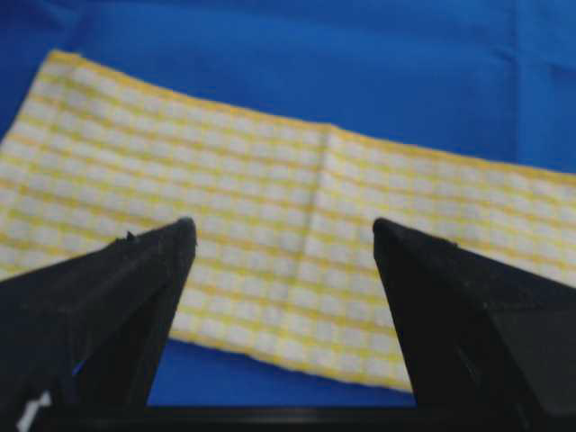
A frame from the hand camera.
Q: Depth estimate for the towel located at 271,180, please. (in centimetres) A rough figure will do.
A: 32 centimeters
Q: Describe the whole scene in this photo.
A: A pale yellow and white cloth lies spread out on a blue fabric surface. Two black gripper fingers reach in from the lower left and lower right, over the cloth.
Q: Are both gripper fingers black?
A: Yes, both are black.
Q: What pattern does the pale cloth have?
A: A yellow and white check
